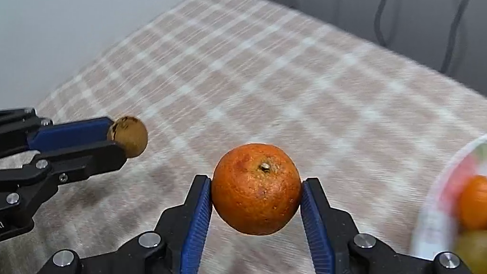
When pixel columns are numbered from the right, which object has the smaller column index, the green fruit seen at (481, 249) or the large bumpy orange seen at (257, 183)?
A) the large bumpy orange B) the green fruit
B) the green fruit
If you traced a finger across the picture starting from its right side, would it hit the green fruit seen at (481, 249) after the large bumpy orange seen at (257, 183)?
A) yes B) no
B) no
